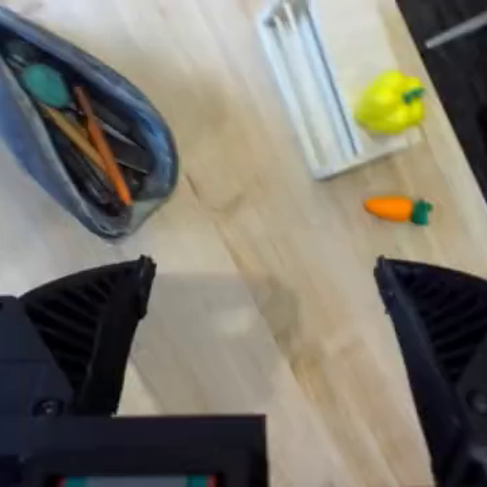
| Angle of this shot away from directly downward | 15° |
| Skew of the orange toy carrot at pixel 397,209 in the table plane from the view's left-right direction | 9° |
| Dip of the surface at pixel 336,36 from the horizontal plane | 5° |
